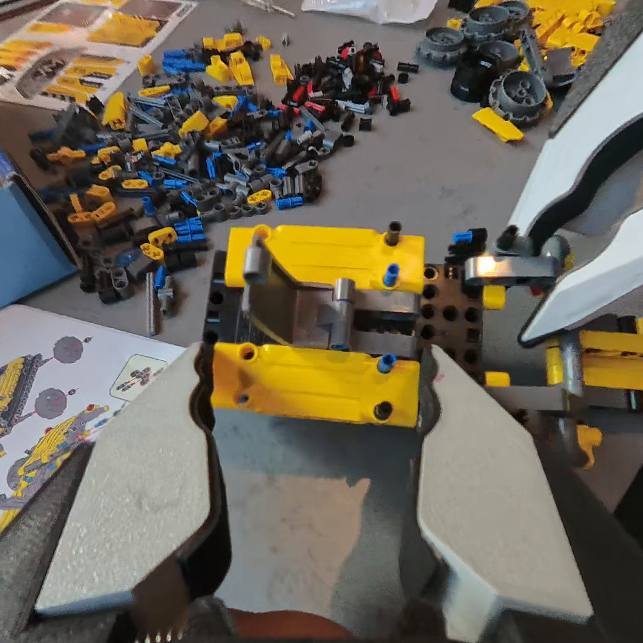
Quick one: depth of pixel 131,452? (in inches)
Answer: Roughly 3.3 inches.
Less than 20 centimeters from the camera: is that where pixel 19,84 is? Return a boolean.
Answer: False
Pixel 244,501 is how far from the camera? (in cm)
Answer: Roughly 15.8 centimeters.
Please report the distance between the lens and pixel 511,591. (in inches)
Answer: Roughly 2.2 inches.
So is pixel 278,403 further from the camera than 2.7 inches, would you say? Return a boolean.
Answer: True
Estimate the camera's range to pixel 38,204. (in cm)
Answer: Roughly 20.0 centimeters.
